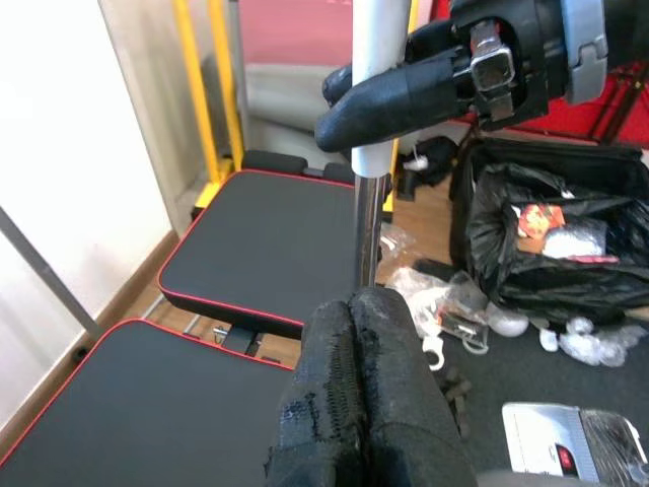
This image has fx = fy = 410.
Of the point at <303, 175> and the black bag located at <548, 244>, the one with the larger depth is the black bag located at <548, 244>.
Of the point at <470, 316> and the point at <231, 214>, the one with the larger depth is the point at <470, 316>.
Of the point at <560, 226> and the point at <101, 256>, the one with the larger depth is the point at <560, 226>.
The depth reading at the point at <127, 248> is 1057 mm.
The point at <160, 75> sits 1169 mm from the camera.
